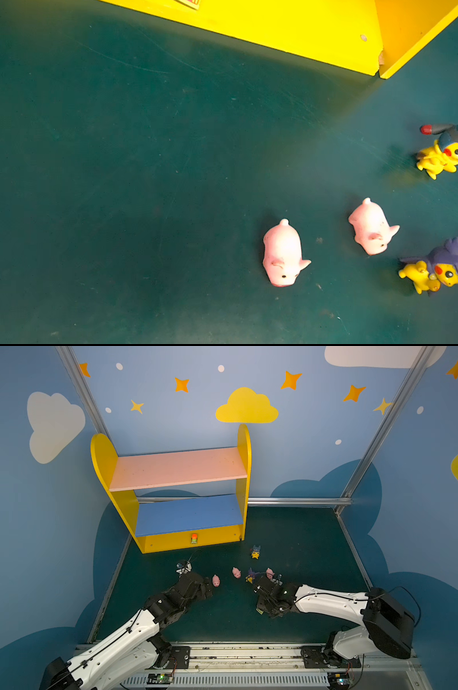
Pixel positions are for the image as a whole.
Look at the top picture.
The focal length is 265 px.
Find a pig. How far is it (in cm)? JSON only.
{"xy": [282, 255], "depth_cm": 20.6}
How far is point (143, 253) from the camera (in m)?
0.193
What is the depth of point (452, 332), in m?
0.277
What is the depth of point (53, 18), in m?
0.210
